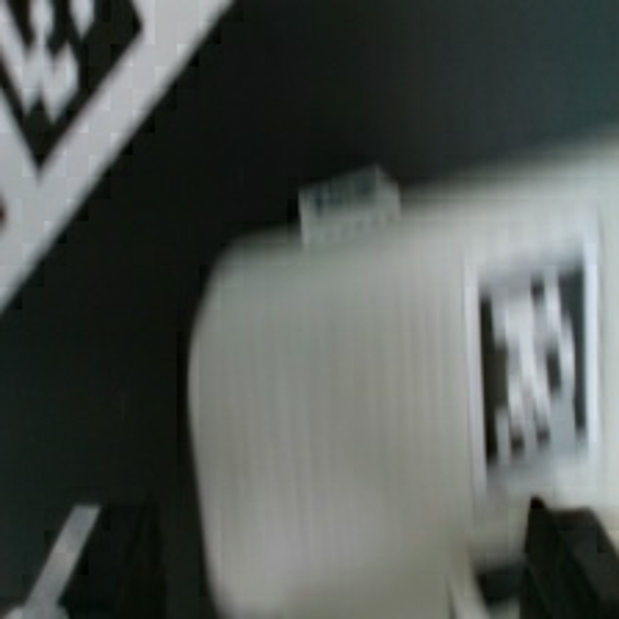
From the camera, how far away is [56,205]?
0.155 m

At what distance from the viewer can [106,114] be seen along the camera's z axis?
0.152 metres

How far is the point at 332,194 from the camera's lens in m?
0.163

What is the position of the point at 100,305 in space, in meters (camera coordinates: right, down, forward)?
(-0.078, 0.000, 0.161)

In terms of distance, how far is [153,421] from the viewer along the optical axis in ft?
0.555

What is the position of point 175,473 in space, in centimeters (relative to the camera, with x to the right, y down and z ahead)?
(-5.5, 3.8, 17.3)

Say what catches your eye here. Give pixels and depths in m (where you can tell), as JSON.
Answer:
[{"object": "tag", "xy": [526, 346]}, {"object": "marker board", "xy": [70, 84], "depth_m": 0.149}]

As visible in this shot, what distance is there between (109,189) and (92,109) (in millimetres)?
16

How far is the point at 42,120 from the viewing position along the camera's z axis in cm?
15.0

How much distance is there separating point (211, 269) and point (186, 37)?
46 millimetres

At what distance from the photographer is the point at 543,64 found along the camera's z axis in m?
0.162

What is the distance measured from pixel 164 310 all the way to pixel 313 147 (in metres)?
0.065

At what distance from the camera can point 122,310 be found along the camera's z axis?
0.162m

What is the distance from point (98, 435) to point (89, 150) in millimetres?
61

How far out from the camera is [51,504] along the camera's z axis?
170 mm
